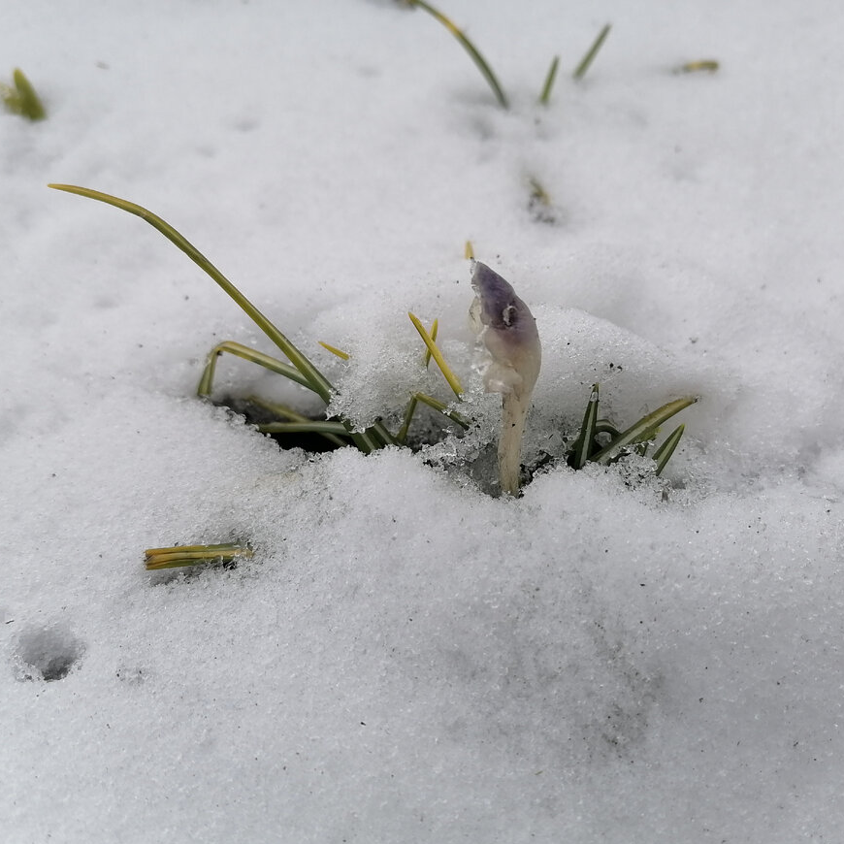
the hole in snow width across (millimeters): 18
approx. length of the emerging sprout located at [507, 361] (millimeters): 51
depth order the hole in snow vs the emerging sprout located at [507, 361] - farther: hole in snow
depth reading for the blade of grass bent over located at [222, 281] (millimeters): 260
